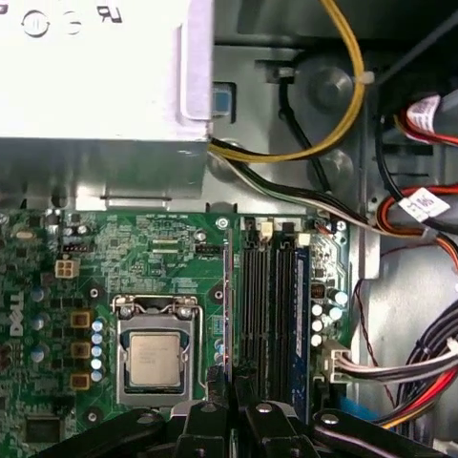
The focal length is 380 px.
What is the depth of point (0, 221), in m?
0.227
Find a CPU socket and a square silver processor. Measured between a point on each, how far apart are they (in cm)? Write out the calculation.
CPU socket: at (156, 328), depth ≈ 22.6 cm
Square silver processor: at (153, 364), depth ≈ 22.4 cm
Gap in the image plane ≈ 2.1 cm
Depth gap = 22.6 − 22.4 = 0.2 cm
Total distance = √(gap in the image plane² + depth gap²) = √(2.1² + 0.2²) = 2.1 cm
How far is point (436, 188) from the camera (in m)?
0.179
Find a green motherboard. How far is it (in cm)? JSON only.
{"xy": [95, 315], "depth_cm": 22.9}
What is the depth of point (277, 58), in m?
0.242
